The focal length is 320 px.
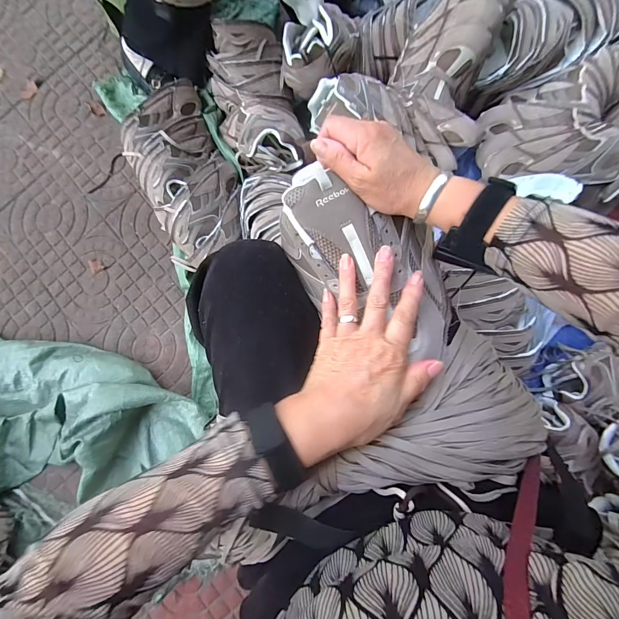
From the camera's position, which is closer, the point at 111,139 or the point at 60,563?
the point at 60,563

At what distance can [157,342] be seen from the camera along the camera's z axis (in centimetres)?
88.3

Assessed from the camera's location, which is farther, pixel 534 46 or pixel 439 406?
pixel 534 46

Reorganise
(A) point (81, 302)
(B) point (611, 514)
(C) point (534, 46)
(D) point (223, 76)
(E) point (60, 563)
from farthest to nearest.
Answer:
(A) point (81, 302) → (D) point (223, 76) → (C) point (534, 46) → (B) point (611, 514) → (E) point (60, 563)

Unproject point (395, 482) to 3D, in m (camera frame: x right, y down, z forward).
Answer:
(0.075, 0.151, 0.280)

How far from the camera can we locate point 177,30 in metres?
0.711

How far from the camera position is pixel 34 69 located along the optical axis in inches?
38.07

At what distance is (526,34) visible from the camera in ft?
2.198

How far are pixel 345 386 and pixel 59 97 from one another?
125.6 centimetres

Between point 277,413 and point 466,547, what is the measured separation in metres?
0.147

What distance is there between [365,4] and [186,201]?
738 mm

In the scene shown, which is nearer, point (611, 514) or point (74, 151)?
point (611, 514)

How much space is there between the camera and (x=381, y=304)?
0.929 ft

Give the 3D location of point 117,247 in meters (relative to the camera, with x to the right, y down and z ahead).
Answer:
(-0.544, -0.175, 0.915)

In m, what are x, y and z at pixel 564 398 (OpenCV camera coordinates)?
(0.519, 0.181, 0.656)

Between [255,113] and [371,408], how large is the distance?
0.683 meters

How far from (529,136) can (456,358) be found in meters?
0.673

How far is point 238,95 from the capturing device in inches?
29.39

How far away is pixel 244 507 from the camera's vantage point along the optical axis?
21.6cm

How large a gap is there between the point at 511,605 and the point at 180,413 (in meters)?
0.777

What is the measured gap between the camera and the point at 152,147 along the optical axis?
2.434 feet

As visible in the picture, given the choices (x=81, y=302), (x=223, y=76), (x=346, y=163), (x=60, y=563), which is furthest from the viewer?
(x=81, y=302)

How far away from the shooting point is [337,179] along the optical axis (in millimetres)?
298
